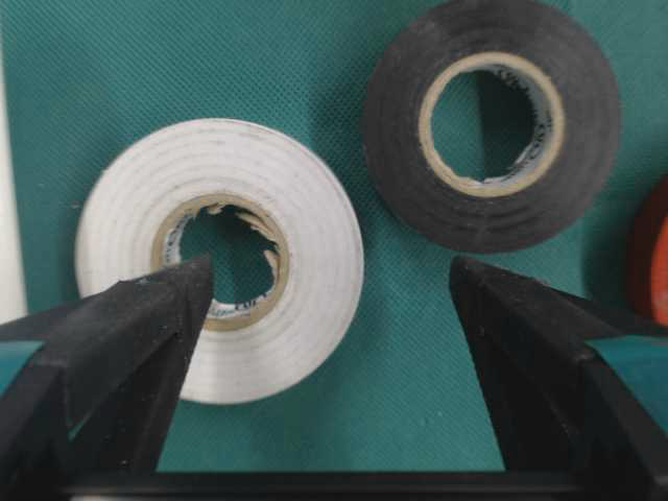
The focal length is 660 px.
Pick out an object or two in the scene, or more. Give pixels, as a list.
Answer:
- white tape roll (219, 259)

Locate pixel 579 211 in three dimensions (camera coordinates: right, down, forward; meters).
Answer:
(0.068, -0.009, 0.177)

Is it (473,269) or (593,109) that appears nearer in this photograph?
(473,269)

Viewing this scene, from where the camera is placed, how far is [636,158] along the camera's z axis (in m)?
0.19

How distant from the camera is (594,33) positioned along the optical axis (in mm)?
191

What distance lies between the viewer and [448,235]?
7.04 inches

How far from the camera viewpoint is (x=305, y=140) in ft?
0.64

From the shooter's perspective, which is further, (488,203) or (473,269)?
(488,203)

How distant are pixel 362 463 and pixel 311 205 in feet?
0.28

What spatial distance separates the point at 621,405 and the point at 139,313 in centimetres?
7.8

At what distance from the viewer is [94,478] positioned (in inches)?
3.69

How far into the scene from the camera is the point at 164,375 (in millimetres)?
137

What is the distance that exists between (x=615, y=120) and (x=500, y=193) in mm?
35

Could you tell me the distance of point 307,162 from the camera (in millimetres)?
177

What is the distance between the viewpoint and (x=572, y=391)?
0.10m

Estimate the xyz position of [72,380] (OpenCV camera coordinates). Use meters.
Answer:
(-0.035, 0.019, 0.092)

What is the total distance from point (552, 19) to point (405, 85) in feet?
0.14

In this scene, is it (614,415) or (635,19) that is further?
(635,19)
